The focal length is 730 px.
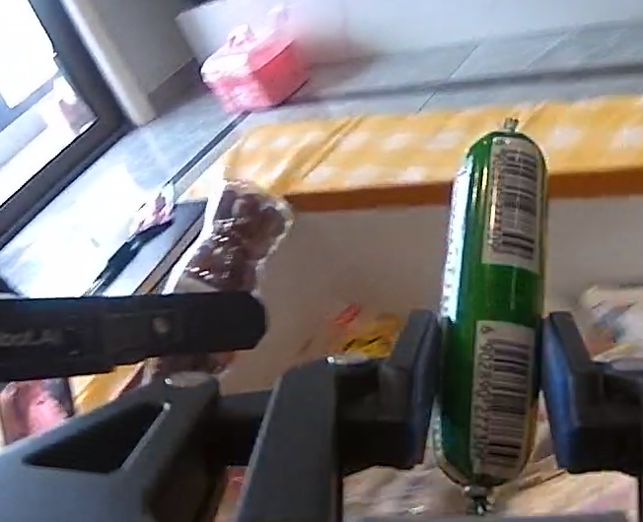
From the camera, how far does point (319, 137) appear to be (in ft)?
2.614

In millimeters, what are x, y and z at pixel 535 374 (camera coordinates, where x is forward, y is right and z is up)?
(136, 40, -22)

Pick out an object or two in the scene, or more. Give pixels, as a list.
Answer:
- green film-wrapped sausage stick (491,311)

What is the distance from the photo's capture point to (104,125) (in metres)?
2.892

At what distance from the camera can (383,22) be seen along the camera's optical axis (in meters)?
2.028

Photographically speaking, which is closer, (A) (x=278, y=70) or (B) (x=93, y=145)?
(A) (x=278, y=70)

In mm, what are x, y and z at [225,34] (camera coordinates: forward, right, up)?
(2541, -361, 783)

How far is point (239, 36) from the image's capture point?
228.5cm

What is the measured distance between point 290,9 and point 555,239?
202.8 centimetres

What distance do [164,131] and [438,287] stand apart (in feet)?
7.735

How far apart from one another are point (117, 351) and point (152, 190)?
2138 mm

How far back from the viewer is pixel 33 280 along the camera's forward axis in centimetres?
219.2

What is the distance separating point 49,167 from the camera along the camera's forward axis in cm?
275.6

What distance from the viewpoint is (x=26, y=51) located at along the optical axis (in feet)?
9.556

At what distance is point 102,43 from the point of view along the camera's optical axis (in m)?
2.690

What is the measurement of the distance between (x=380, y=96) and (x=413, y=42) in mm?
231

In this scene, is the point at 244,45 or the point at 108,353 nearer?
the point at 108,353
